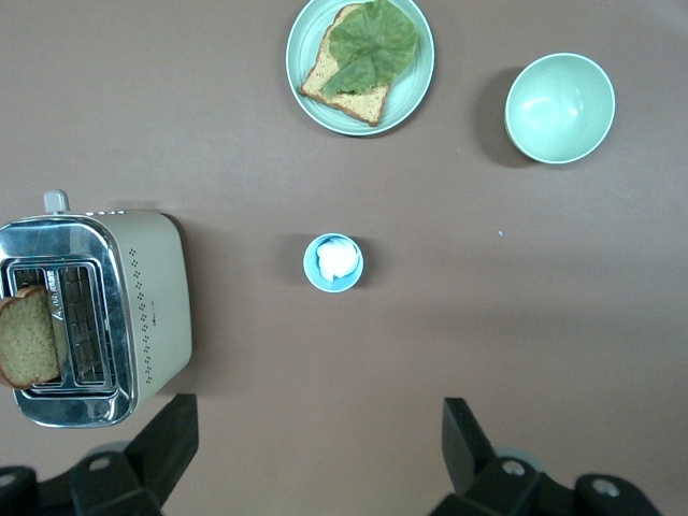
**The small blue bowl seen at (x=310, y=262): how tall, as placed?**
It's 5.6 cm tall.

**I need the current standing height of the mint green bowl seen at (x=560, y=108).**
It's 4.6 cm tall.

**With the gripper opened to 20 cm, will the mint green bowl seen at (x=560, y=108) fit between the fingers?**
yes

